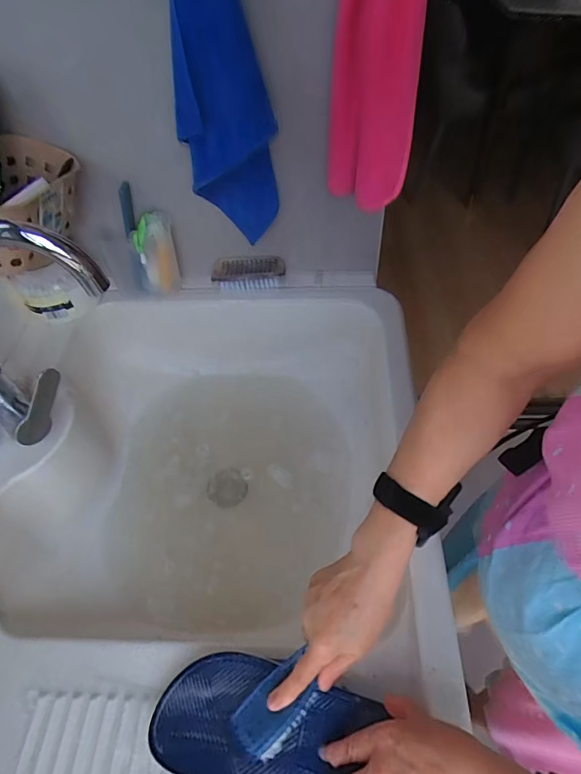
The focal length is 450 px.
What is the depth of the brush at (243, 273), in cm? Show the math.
Edge pixels: (211, 275), (286, 270)
Physical size across the view ≈ 13.2 cm
Size in the image = sqrt((286 - 211)^2 + (275 - 270)^2) = 75 px
Depth = focal length * physical size / size in the image = 450 * 13.2 / 75 = 79.2 cm
